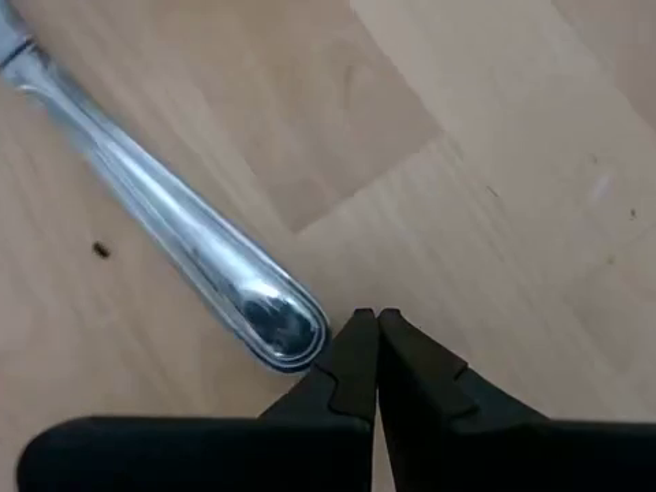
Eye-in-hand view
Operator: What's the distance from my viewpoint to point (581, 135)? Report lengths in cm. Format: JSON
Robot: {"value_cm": 11.4}
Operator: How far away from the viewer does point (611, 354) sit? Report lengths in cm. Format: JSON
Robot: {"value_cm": 10.7}
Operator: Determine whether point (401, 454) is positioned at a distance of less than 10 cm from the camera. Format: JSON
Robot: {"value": true}
